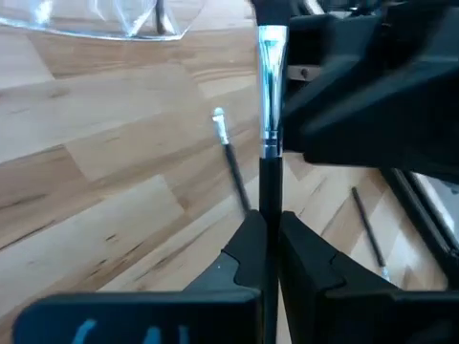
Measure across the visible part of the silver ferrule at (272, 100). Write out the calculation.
Actual size: about 3.9 cm
Edges: (272, 26), (272, 157)
Size in the image = 157 - 26 = 131 px
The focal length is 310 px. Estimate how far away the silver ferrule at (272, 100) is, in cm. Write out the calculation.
Depth = focal length * actual size / size in the image = 310 * 3.9 / 131 = 9.2 cm
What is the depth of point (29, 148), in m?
0.181
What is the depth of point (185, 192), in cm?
23.9
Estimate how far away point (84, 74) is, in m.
0.222
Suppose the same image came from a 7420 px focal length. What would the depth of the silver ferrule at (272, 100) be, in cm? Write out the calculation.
Depth = focal length * actual size / size in the image = 7420 * 3.9 / 131 = 220.9 cm
